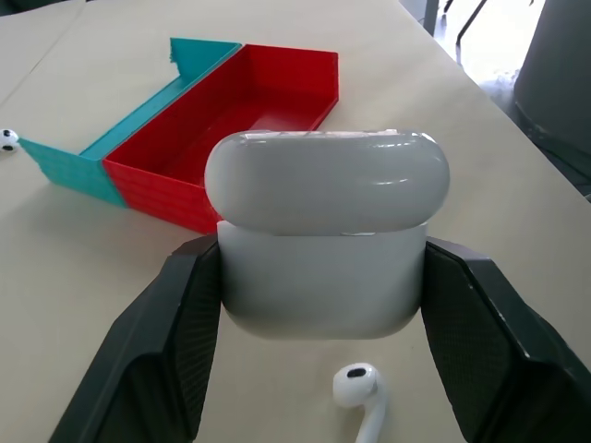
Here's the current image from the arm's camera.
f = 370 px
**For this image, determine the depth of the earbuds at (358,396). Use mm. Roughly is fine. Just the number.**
141

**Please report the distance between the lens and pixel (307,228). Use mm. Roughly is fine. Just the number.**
82

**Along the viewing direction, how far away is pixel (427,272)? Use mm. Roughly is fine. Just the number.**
87

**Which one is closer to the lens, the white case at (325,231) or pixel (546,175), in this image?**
white case at (325,231)

